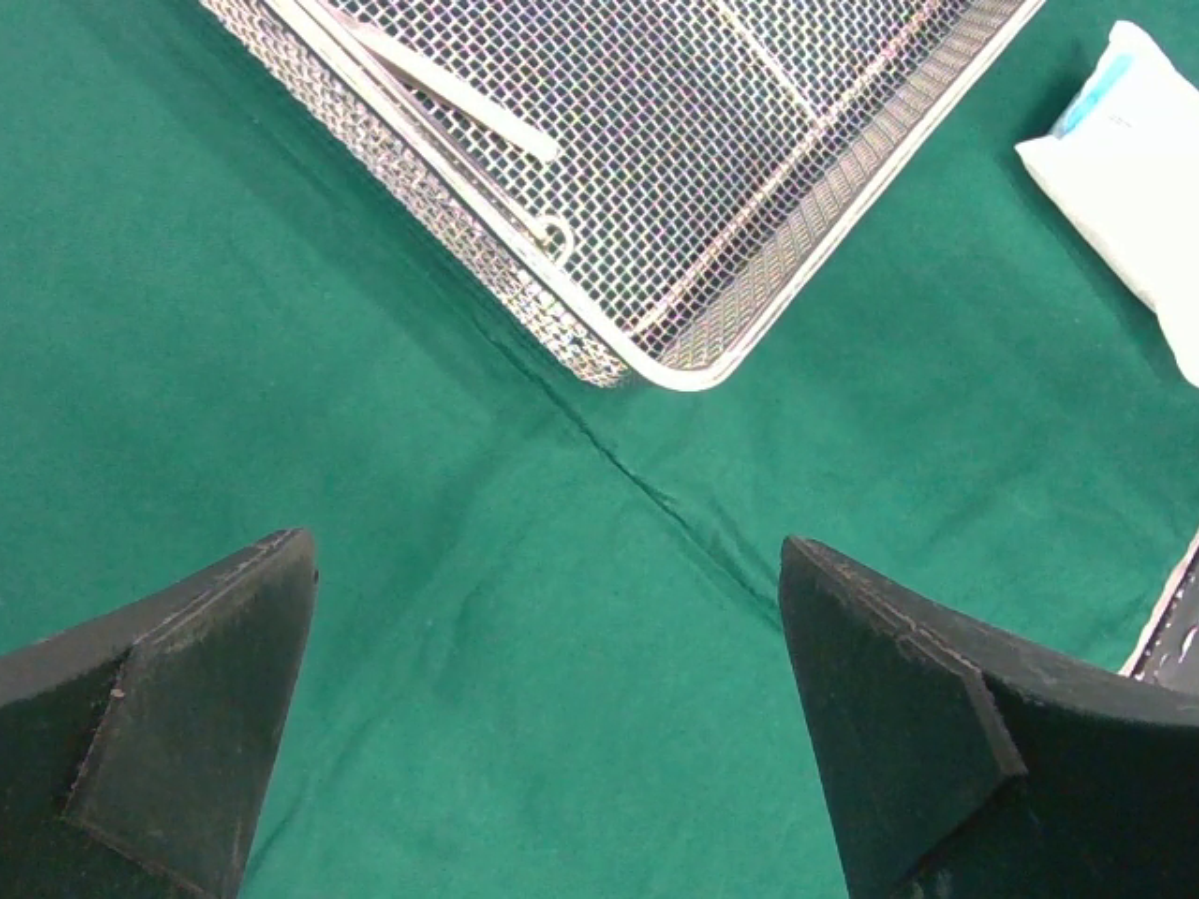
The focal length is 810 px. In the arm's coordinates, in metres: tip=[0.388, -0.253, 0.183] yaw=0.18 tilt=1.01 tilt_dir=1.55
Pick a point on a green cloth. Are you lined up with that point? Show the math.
Green cloth: pixel (135, 351)
Going straight down, the gripper lands at: (424, 547)
Gap right in the picture ≈ -0.100 m
Gap up in the picture ≈ 0.067 m
Picture right, in the arm's axes = (cos(yaw), sin(yaw)) = (cos(0.18), sin(0.18)) = (0.984, 0.179)
Picture up, in the arm's axes = (-sin(yaw), cos(yaw)) = (-0.179, 0.984)
Move = gap right × picture right + gap up × picture up = -0.100 × (0.984, 0.179) + 0.067 × (-0.179, 0.984) = (-0.110, 0.048) m
Target = tip + move = (0.388, -0.253) + (-0.110, 0.048) = (0.278, -0.205) m
Length of the move = √((-0.110)² + 0.048²) = 0.120 m
Lined up (within 0.02 m)? 0.120 ≥ 0.02, so no
